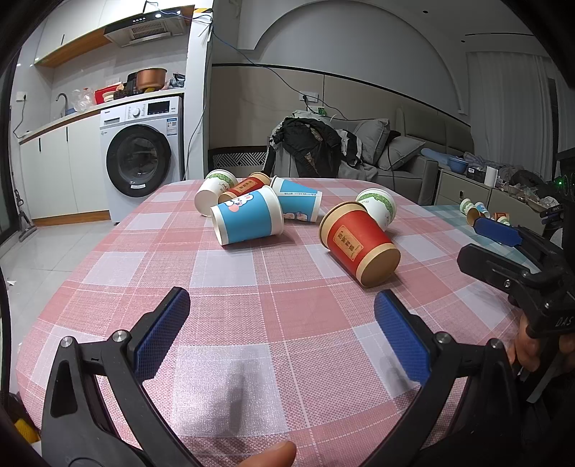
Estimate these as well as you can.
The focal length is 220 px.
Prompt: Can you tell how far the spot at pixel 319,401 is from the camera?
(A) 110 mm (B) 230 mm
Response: A

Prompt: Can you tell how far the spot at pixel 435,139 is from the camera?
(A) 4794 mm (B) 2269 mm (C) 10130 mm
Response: B

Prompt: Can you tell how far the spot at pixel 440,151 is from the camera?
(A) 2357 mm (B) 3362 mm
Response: A

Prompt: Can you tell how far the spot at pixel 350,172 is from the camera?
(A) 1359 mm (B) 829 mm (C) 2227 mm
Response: A

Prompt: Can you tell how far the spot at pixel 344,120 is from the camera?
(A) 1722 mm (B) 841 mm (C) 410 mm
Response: A

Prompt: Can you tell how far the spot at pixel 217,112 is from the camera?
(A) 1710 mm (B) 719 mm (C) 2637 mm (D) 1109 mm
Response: A

